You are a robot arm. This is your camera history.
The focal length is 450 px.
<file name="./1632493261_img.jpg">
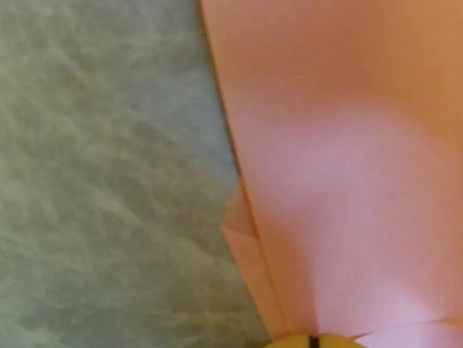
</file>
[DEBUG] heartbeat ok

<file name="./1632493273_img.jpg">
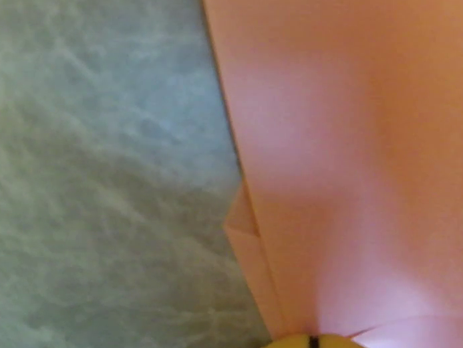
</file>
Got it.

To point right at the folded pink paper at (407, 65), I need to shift 2.6 centimeters right and 5.5 centimeters up.
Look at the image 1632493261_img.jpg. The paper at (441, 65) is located 6.6 centimeters from the end effector's fingertips.
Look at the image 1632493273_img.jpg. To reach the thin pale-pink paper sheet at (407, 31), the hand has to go right.
